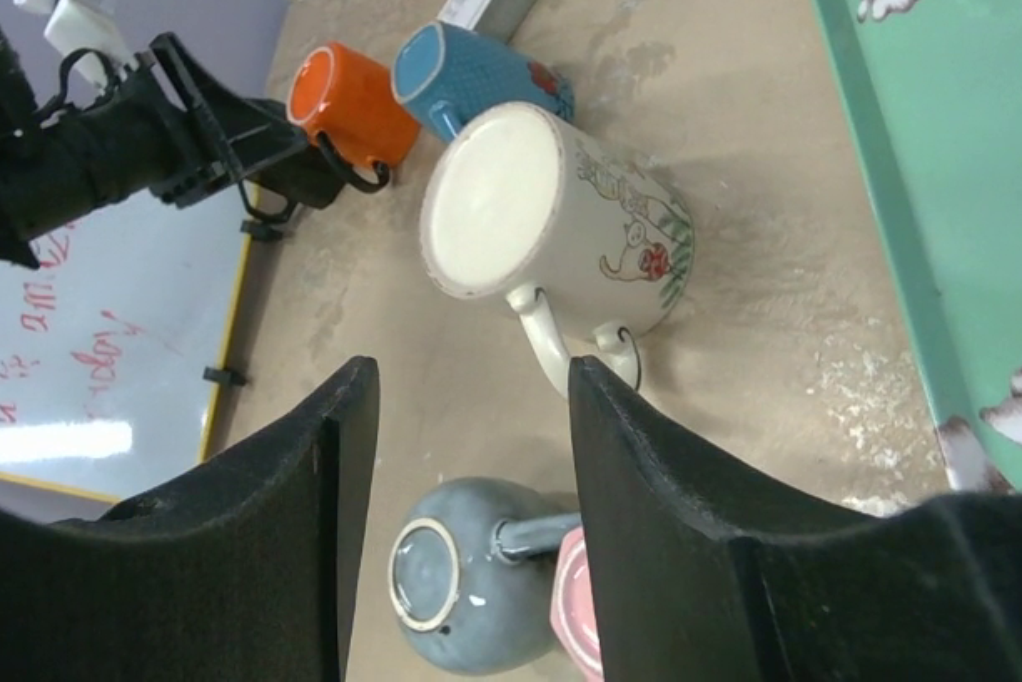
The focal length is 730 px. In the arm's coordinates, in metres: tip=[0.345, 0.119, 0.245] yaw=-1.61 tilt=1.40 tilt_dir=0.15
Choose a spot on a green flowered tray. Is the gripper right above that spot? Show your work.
Green flowered tray: at (1001, 55)
Spot straight below the gripper: (890, 486)
Offset right in the picture ≈ 0.083 m
Offset up in the picture ≈ 0.165 m
Picture right, in the arm's axes = (cos(yaw), sin(yaw)) = (cos(-1.61), sin(-1.61)) = (-0.039, -0.999)
Picture up, in the arm's axes = (-sin(yaw), cos(yaw)) = (0.999, -0.039)
Move = offset right · picture right + offset up · picture up = 0.083 · (-0.039, -0.999) + 0.165 · (0.999, -0.039) = (0.162, -0.089) m
New position = tip + move = (0.345, 0.119) + (0.162, -0.089) = (0.507, 0.030) m
Distance to move = √(0.162² + (-0.089)²) = 0.185 m
Lined up (within 0.02 m)? 0.185 ≥ 0.02, so no
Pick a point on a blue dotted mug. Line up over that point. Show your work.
Blue dotted mug: at (460, 72)
Spot straight below the gripper: (890, 486)
Offset right in the picture ≈ -0.153 m
Offset up in the picture ≈ 0.248 m
Picture right, in the arm's axes = (cos(yaw), sin(yaw)) = (cos(-1.61), sin(-1.61)) = (-0.039, -0.999)
Picture up, in the arm's axes = (-sin(yaw), cos(yaw)) = (0.999, -0.039)
Move = offset right · picture right + offset up · picture up = -0.153 · (-0.039, -0.999) + 0.248 · (0.999, -0.039) = (0.254, 0.143) m
New position = tip + move = (0.345, 0.119) + (0.254, 0.143) = (0.599, 0.262) m
Distance to move = √(0.254² + 0.143²) = 0.291 m
Lined up before moving (within 0.02 m)? 0.291 ≥ 0.02, so no
